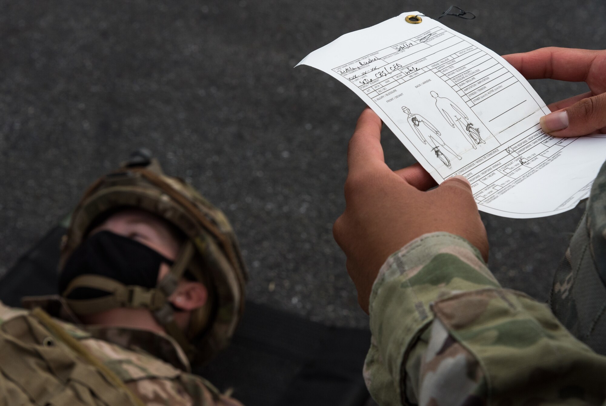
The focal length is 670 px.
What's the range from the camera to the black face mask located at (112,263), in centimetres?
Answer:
Close to 81.5 centimetres.
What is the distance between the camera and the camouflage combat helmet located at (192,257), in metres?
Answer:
The depth is 0.858 metres.
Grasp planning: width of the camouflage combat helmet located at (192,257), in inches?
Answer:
8.8 inches wide.
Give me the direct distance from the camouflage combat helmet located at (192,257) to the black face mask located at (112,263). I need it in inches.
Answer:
The distance is about 3.9 inches.
